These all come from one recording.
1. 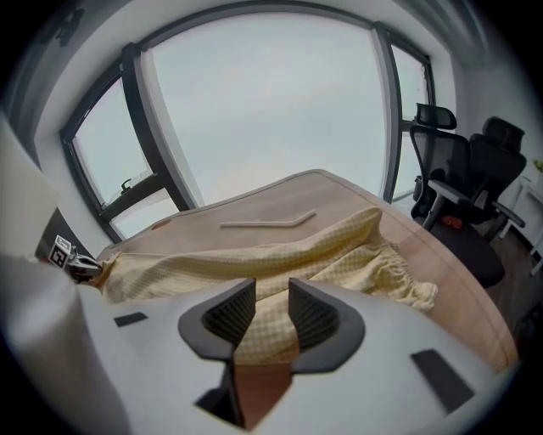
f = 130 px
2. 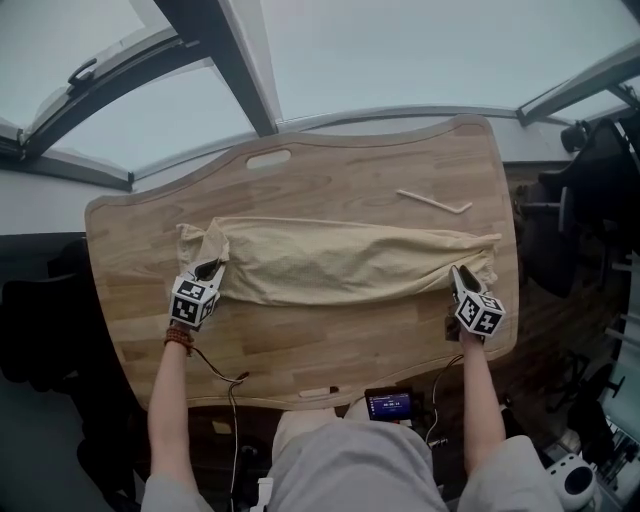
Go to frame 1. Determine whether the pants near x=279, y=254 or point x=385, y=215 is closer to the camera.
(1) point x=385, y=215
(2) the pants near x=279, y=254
(2) the pants near x=279, y=254
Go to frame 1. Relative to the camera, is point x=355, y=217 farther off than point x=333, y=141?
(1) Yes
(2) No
(2) No
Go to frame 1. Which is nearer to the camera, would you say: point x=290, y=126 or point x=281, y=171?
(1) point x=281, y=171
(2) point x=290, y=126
(2) point x=290, y=126
